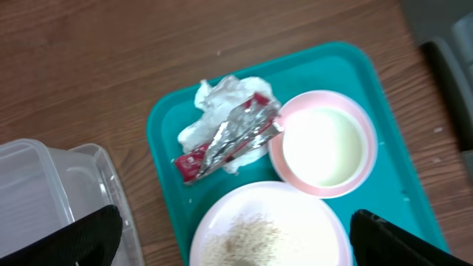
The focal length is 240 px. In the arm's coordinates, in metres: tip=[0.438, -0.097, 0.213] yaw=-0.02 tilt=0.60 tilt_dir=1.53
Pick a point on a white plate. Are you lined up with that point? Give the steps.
White plate: pixel (270, 199)
Spot straight below the gripper: (233, 184)
Gap right in the image ≈ 0.044 m
Gap up in the image ≈ -0.017 m
Image right, in the arm's axes = (cos(yaw), sin(yaw)) = (cos(-0.02), sin(-0.02)) = (1.000, -0.020)
Image up, in the arm's axes = (-sin(yaw), cos(yaw)) = (0.020, 1.000)
Move = gap right * image right + gap up * image up = 0.044 * (1.000, -0.020) + (-0.017) * (0.020, 1.000) = (0.044, -0.018) m
Target = tip + move = (0.438, -0.097) + (0.044, -0.018) = (0.482, -0.115) m
Length of the move = sqrt(0.044^2 + (-0.018)^2) = 0.048 m
Lined up (within 0.02 m)? 0.048 >= 0.02, so no
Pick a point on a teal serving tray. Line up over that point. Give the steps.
Teal serving tray: pixel (330, 66)
Spot straight below the gripper: (233, 184)
Gap right in the image ≈ 0.130 m
Gap up in the image ≈ 0.159 m
Image right, in the arm's axes = (cos(yaw), sin(yaw)) = (cos(-0.02), sin(-0.02)) = (1.000, -0.020)
Image up, in the arm's axes = (-sin(yaw), cos(yaw)) = (0.020, 1.000)
Move = gap right * image right + gap up * image up = 0.130 * (1.000, -0.020) + 0.159 * (0.020, 1.000) = (0.133, 0.156) m
Target = tip + move = (0.438, -0.097) + (0.133, 0.156) = (0.571, 0.059) m
Length of the move = sqrt(0.133^2 + 0.156^2) = 0.205 m
Lined up already (within 0.02 m)? 0.205 >= 0.02, so no
